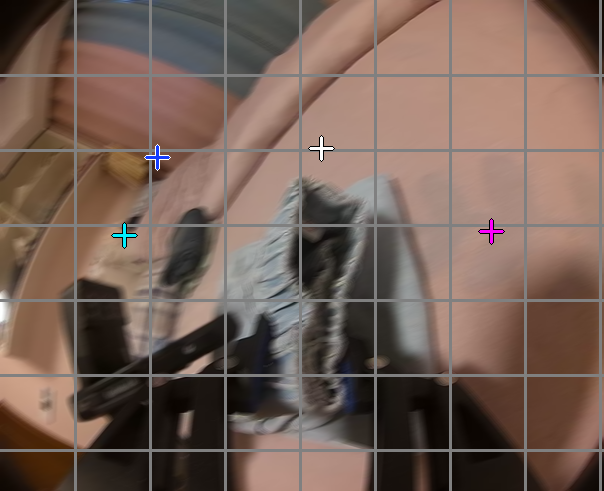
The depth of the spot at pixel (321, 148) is 11.2 inches.
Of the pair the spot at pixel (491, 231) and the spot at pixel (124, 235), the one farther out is the spot at pixel (124, 235).
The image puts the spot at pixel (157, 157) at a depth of 49.9 inches.
